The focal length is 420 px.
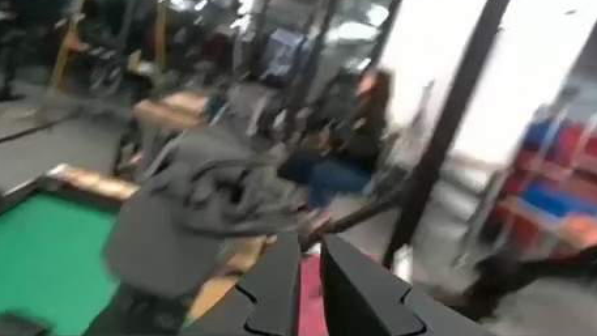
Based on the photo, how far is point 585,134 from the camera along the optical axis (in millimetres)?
3948

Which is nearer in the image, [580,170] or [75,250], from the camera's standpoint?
[75,250]

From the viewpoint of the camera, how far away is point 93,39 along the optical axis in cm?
407.9

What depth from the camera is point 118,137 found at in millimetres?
4098

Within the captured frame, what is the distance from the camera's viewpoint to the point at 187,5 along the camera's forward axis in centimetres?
410.6

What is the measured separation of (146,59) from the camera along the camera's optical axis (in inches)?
160.68

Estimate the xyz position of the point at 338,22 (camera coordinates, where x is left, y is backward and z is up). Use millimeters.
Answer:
(-403, -4384, 1476)

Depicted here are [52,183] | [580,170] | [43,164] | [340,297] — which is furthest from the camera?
[580,170]

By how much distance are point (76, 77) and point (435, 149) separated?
454.9 centimetres

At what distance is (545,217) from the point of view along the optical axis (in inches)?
154.05

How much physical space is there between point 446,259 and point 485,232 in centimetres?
58.6

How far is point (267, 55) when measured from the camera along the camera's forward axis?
12.538ft

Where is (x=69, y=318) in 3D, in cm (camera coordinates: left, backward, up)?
(28.5, -50.2, -18.7)

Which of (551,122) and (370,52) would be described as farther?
(370,52)

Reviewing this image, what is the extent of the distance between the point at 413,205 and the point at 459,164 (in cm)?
362.3

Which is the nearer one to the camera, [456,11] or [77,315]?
[77,315]

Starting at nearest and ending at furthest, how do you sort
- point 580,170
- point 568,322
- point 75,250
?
point 75,250 < point 568,322 < point 580,170

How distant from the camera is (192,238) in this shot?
0.766 feet

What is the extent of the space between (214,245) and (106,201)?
2.246 feet

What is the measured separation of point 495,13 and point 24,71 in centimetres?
512.0

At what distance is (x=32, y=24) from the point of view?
4040 millimetres

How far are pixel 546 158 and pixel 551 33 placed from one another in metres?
1.125

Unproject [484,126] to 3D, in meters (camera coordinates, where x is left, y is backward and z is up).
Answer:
(-1.736, -4.103, 0.391)
